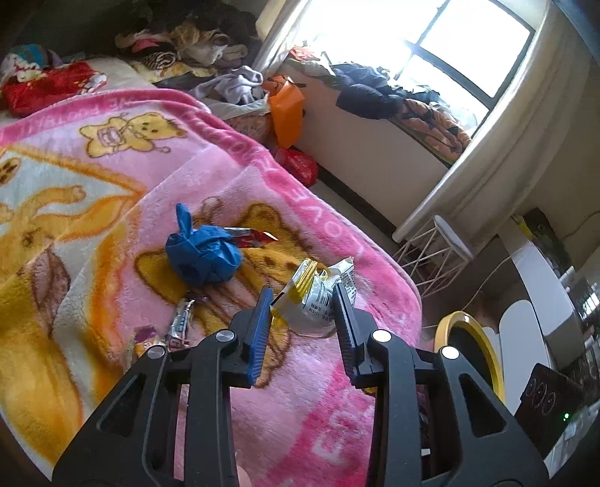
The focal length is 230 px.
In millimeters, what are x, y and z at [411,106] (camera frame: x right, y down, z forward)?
(687, -812, 1136)

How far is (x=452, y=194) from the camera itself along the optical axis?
3.524 ft

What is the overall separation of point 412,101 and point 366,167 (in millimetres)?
560

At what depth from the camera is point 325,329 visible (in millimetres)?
114

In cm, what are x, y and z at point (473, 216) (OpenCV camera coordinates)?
(104.5, -13.4, 110.0)

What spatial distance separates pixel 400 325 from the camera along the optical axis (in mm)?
291

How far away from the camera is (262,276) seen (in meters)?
0.24

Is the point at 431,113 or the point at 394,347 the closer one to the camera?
the point at 394,347

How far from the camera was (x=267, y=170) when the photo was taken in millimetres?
360

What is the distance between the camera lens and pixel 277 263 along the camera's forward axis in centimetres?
27.1

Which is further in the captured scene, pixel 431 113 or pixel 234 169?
pixel 431 113

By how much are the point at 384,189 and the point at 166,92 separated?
1.35 metres

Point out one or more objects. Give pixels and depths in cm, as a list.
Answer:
- blanket (112,209): 19.5 cm

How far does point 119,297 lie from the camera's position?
0.14 metres

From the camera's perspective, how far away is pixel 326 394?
178 mm

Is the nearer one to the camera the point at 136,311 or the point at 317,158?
the point at 136,311

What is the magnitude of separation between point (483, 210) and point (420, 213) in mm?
445

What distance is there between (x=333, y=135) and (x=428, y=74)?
1.20 m
